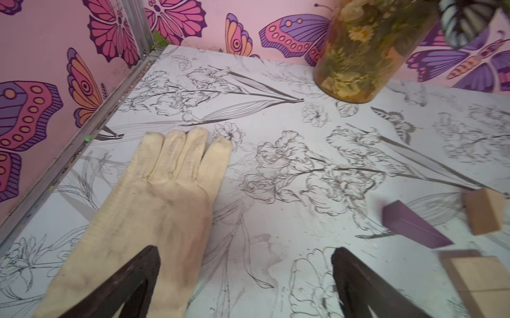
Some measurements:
<question>How far does the arm still need to advance before the fingertips are even with the beige glove located at 154,207? Reply in plain English.</question>
<answer>About 10.6 centimeters.</answer>
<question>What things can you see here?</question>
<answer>A glove, a purple block, tan blocks, a flower-patterned container, dark gripper tips</answer>
<question>Is the beige glove located at 154,207 further left than the gripper is? (yes/no)</question>
<answer>Yes</answer>
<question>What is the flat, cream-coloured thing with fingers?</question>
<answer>A glove</answer>
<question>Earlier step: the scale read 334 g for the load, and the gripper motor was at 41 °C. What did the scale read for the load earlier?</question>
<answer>The scale read 334 g for the load.</answer>
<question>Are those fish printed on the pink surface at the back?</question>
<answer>No, the prints on the pink surface are butterflies.</answer>
